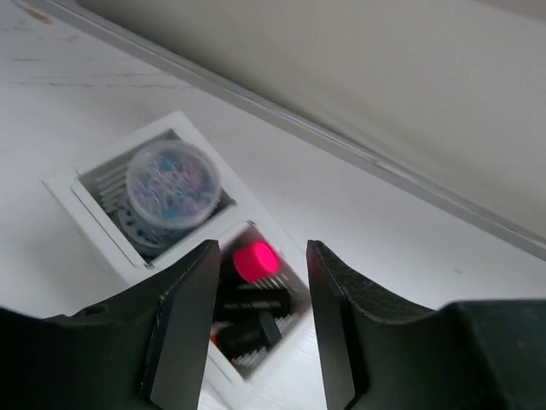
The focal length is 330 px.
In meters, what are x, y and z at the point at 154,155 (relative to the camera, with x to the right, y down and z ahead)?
(-0.082, -0.037, 0.226)

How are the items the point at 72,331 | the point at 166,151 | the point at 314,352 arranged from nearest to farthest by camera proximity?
the point at 72,331 < the point at 166,151 < the point at 314,352

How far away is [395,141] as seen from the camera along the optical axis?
470mm

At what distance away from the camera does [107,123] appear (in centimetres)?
37.0

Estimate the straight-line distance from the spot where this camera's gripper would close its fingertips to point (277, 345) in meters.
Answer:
0.102

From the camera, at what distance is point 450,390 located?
35 mm

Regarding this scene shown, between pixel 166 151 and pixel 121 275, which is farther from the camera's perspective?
pixel 166 151

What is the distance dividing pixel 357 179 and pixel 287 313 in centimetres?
26.6

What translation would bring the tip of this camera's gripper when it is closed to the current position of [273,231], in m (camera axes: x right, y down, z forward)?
(0.004, -0.001, 0.099)

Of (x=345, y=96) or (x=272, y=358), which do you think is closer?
(x=272, y=358)

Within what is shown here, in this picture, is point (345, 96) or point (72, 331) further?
point (345, 96)

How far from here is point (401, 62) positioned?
35.9 centimetres

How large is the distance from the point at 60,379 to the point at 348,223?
0.402m

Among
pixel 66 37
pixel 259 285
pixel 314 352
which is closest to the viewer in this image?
pixel 259 285

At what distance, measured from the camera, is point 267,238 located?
243 millimetres

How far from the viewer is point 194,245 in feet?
0.730

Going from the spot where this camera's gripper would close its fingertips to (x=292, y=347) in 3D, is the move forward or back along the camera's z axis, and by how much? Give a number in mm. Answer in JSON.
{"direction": "forward", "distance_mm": 73}

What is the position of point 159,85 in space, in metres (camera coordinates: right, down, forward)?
(-0.142, -0.153, 0.409)

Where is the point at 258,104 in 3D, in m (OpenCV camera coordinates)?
(-0.024, -0.145, 0.460)

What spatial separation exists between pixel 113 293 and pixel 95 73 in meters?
0.255

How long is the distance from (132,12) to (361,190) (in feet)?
1.273

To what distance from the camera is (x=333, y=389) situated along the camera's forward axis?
0.276ft

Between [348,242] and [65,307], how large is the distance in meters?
0.309

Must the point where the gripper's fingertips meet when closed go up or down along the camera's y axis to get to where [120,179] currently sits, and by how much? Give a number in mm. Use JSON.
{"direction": "up", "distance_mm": 38}

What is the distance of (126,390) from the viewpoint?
63 mm

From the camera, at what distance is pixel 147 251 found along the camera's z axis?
0.246 meters

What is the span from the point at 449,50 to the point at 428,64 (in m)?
0.024
